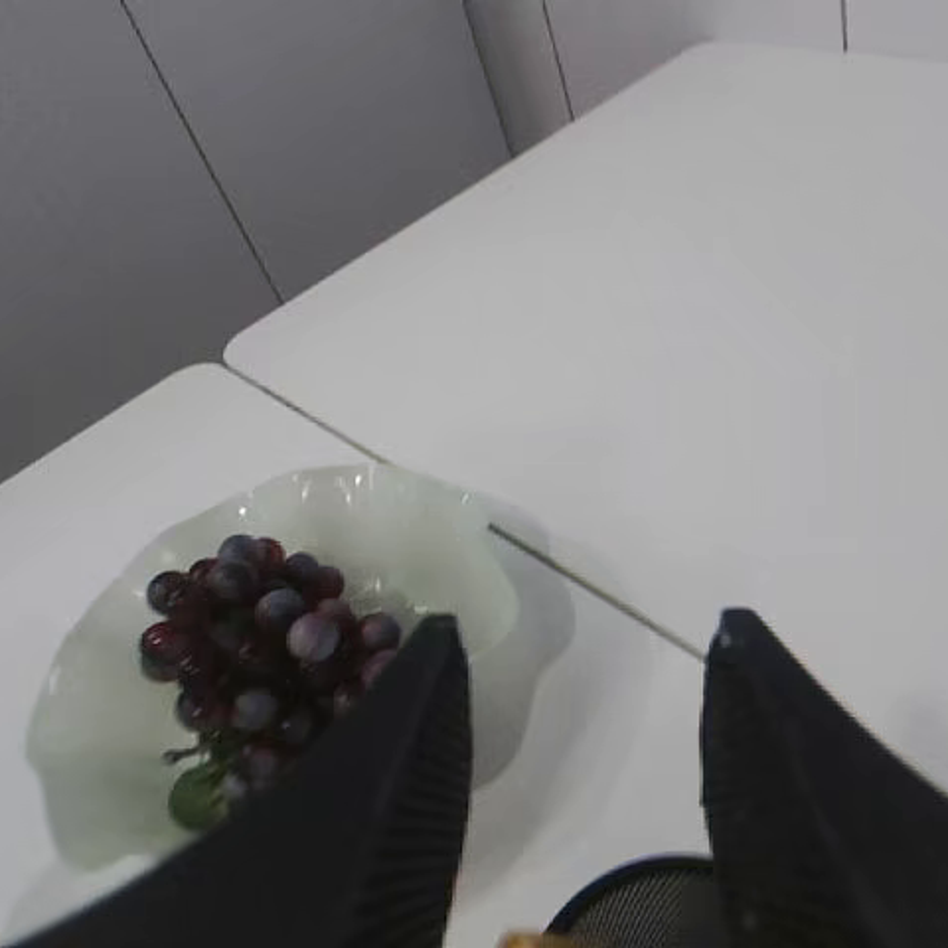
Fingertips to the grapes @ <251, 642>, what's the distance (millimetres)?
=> ~295 millimetres
